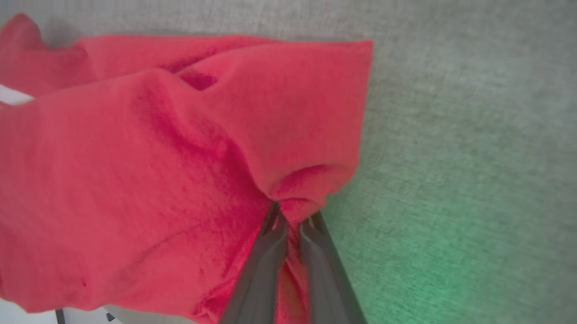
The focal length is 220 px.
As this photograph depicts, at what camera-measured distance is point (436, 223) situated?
0.080m

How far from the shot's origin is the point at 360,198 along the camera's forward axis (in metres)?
0.088

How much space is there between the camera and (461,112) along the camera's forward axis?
74 millimetres

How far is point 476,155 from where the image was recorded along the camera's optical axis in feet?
0.242

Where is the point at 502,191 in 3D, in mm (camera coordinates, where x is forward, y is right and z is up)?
(73, 72, -11)

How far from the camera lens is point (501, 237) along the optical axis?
0.244 ft

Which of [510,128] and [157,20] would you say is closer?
[510,128]

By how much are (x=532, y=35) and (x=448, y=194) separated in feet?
0.186

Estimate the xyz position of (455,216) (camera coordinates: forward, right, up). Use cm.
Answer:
(7.8, 6.0, -2.0)

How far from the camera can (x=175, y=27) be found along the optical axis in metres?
0.108

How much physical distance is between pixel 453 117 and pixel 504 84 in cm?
1.8

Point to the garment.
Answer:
(157, 157)

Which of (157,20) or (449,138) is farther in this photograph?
(157,20)

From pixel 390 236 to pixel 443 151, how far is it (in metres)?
0.037

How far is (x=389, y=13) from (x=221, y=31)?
69 mm

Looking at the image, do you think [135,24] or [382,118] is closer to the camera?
[382,118]

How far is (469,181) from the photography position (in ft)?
0.247

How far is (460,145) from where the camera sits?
0.246 ft
